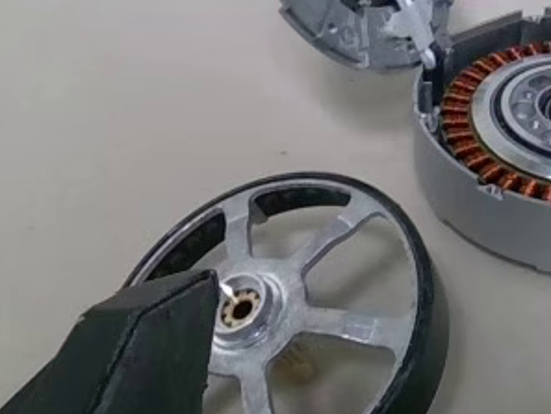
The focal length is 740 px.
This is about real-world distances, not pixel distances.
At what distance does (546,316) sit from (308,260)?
0.215 ft

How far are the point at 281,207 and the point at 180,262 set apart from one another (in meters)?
0.029

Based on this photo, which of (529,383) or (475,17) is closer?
(529,383)

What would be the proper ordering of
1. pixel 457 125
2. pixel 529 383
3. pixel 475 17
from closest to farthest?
pixel 529 383, pixel 457 125, pixel 475 17

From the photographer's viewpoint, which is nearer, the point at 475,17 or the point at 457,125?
the point at 457,125

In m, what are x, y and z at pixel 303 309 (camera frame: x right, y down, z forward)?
(0.006, 0.021, 0.154)

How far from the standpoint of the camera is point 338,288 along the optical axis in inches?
7.66

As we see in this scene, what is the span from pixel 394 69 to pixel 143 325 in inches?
5.56

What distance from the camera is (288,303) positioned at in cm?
15.6

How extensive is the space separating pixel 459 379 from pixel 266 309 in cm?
5.2

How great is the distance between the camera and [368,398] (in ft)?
0.557

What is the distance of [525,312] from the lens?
0.181m

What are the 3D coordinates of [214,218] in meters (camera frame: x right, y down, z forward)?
(-0.015, 0.003, 0.187)

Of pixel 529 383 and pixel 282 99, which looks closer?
pixel 529 383

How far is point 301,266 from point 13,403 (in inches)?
3.68

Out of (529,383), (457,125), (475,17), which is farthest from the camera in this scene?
(475,17)

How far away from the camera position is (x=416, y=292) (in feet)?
0.480

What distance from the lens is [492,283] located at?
0.188 metres

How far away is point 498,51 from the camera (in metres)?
0.229

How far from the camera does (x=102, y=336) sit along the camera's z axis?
79 mm

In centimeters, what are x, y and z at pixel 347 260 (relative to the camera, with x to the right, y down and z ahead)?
(2.0, 1.5, 20.0)

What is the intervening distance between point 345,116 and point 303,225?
0.188ft

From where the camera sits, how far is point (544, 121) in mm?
194
